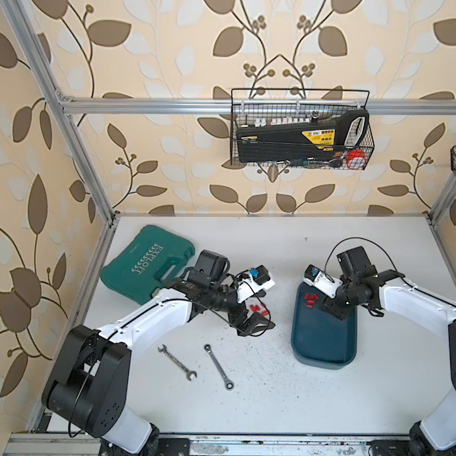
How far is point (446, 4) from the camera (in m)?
0.766
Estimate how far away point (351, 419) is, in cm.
81.5
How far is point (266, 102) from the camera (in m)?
0.925
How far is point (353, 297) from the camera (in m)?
0.781
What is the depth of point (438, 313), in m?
0.537
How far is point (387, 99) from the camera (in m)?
0.924
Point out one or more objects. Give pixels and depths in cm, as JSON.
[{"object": "black yellow tool case", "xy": [321, 139], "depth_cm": 84.9}, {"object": "red round tape measure", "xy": [355, 158], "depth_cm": 87.7}]
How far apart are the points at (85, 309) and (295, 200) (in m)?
0.766
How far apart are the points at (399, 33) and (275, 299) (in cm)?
74.7
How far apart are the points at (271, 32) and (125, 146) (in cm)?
53.5
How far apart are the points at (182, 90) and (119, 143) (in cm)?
27.3
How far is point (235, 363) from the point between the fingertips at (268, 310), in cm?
18.2
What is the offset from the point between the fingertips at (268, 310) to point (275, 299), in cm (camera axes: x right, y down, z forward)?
3.2, 0.0, 19.1
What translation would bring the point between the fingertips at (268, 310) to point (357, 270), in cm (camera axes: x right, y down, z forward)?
19.1, -10.3, -8.0
